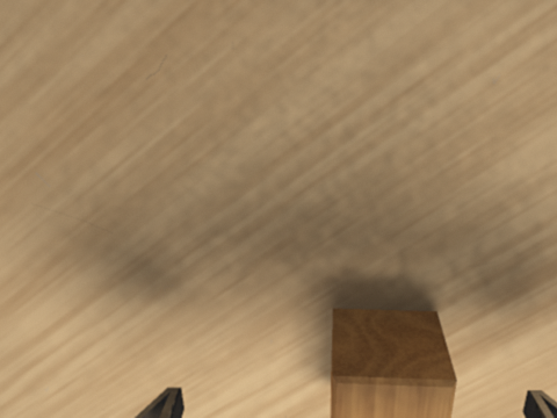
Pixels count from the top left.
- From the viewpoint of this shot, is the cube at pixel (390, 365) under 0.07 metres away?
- nope
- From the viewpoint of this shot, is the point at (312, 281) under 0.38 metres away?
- yep
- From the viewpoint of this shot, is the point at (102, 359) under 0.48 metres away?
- yep
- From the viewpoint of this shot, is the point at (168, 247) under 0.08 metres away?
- nope
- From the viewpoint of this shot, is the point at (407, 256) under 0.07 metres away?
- nope
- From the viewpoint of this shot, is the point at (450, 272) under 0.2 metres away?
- yep
